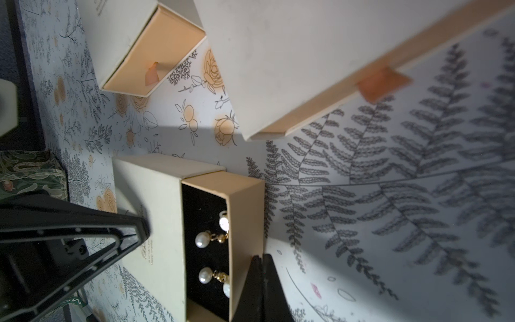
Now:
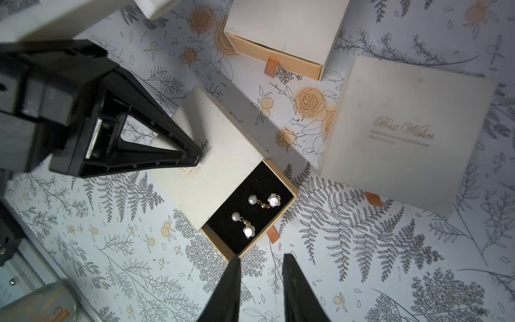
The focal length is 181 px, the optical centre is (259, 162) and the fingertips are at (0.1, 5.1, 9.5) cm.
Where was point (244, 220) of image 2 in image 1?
[217, 274]
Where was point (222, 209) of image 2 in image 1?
[192, 275]
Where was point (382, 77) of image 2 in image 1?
out of view
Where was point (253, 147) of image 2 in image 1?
[168, 176]
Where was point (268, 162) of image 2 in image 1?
[198, 178]
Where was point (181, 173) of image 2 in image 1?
[144, 257]
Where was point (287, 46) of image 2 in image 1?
[128, 35]
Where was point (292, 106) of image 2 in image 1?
[208, 90]
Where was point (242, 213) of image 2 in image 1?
[213, 265]
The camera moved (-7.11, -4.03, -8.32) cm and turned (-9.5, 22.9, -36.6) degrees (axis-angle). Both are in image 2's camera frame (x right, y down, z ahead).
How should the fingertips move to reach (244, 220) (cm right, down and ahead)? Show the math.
Same point in image 1: (217, 274)
Lens distortion: small
Corrected for the turn = (217, 274) rotated by (9.5, -22.9, 36.6) degrees = (73, 182)
Shift in x = 73 - 244 = -171 px
Pixels from centre = 73 - 259 = -186 px
Depth = (focal length * move right - pixels from centre * move ahead) / shift = (181 * (-7.11) - (-186) * (-8.32)) / (-171) = (-1286.91 - 1547.52) / (-171) = -2834.43 / (-171) = 16.6 cm
Right of the camera ≈ -1.4 cm
Down from the camera ≈ 5.0 cm
From the fingertips = (right, down, depth) - fingertips = (-1.4, 5.0, 16.6) - (0.1, 5.1, 9.5) = (-1.5, -0.1, 7.1) cm
Between the fingers? no
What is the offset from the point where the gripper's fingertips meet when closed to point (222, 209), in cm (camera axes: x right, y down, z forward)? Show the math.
Same point in image 1: (192, 275)
Lens distortion: small
Corrected for the turn = (192, 275) rotated by (9.5, -22.9, 36.6) degrees = (35, 167)
Shift in x = 35 - 222 = -187 px
Pixels from centre = 35 - 259 = -224 px
Depth = (focal length * move right - pixels from centre * move ahead) / shift = (181 * (-7.11) - (-224) * (-8.32)) / (-187) = (-1286.91 - 1863.68) / (-187) = -3150.59 / (-187) = 16.8 cm
Right of the camera ≈ -3.5 cm
Down from the camera ≈ 4.1 cm
From the fingertips = (right, down, depth) - fingertips = (-3.5, 4.1, 16.8) - (0.1, 5.1, 9.5) = (-3.6, -1.0, 7.3) cm
Between the fingers? no
